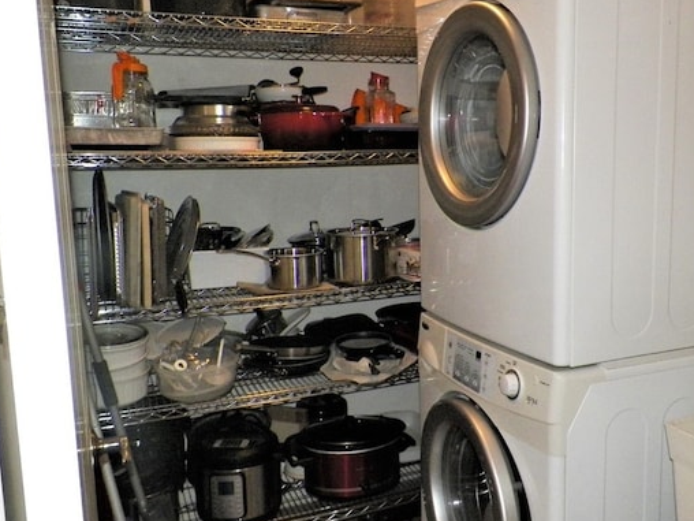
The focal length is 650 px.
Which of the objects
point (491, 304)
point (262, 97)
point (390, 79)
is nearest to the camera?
point (491, 304)

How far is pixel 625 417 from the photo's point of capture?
1363mm

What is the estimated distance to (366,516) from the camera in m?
2.30

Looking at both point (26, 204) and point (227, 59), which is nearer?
point (26, 204)

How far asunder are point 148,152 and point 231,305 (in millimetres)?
503

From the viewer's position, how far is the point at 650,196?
4.32ft

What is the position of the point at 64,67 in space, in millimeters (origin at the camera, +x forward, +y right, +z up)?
(2113, -897, 614)

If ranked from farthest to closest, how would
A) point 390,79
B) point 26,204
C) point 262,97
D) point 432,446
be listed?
1. point 390,79
2. point 262,97
3. point 432,446
4. point 26,204

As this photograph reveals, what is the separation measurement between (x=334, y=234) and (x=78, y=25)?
98 cm

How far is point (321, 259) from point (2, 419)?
1.57m

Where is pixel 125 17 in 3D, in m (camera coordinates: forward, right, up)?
(1.82, -0.61, 0.67)

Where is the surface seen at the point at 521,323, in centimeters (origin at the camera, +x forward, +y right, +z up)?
(137, 37, -13)

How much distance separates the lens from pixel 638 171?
1.30 meters

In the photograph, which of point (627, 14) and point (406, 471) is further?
point (406, 471)

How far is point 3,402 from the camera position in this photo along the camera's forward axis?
631mm

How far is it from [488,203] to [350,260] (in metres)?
0.80

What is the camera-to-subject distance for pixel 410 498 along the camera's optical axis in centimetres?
221

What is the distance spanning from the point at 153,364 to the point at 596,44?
1497mm

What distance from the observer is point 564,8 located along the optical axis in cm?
119

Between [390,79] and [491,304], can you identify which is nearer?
[491,304]

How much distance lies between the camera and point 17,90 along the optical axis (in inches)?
20.1

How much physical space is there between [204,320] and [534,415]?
1.19 m

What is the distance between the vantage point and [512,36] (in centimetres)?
129
